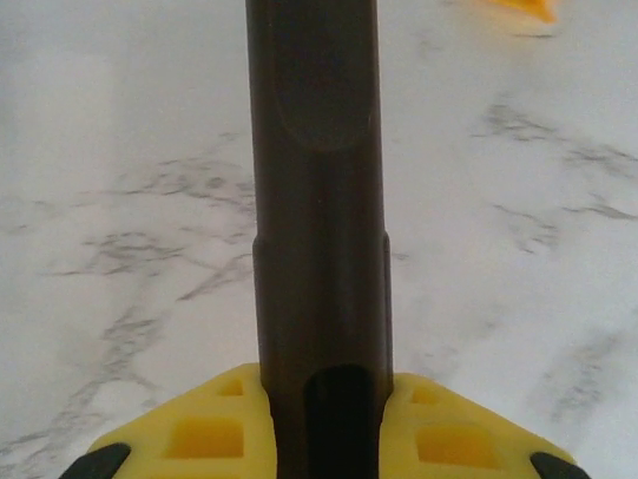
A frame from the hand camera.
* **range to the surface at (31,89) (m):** 0.15
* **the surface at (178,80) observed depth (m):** 0.16
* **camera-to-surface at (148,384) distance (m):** 0.15
